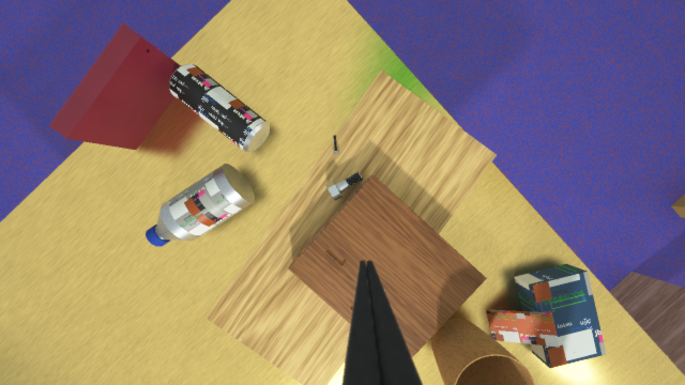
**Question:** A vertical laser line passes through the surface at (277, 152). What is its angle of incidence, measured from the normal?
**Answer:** about 0°

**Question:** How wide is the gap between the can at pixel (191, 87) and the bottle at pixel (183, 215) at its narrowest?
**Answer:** about 29 mm

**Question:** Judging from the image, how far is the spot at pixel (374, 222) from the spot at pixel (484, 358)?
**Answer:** about 277 mm

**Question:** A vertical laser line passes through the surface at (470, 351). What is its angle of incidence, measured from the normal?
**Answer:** about 87°

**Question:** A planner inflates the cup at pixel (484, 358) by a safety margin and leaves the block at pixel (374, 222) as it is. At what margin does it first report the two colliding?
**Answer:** about 16 mm

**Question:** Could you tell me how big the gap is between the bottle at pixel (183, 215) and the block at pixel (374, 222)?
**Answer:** about 100 mm

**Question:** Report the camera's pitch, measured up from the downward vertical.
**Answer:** about 2°

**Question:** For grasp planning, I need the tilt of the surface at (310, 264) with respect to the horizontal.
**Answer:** about 0°

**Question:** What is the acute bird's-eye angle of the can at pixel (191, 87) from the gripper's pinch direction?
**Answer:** about 38°

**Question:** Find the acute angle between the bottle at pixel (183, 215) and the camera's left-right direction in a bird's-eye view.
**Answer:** about 33°

